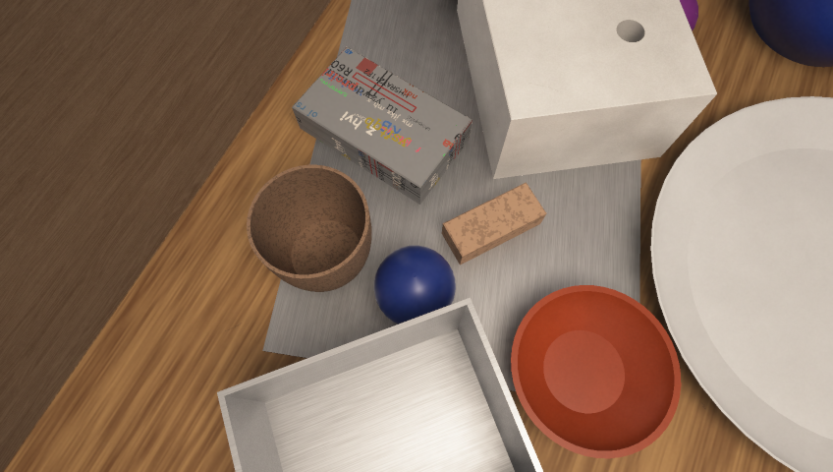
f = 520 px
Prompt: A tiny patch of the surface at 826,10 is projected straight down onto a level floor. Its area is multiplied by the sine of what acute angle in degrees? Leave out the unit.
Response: 6

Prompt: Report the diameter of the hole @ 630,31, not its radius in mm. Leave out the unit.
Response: 15

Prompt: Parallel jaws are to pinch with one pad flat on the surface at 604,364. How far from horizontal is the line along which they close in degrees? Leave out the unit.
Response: 90

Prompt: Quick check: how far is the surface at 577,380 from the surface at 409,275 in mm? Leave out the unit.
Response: 105

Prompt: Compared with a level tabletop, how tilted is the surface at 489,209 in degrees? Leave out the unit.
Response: 0

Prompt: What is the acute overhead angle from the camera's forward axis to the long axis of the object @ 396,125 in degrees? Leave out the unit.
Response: 55

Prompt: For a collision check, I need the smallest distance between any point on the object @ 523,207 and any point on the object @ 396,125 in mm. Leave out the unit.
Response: 22

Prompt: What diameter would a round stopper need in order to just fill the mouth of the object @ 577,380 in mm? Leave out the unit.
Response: 76

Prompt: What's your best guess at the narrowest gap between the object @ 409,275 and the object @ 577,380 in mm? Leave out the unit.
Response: 35

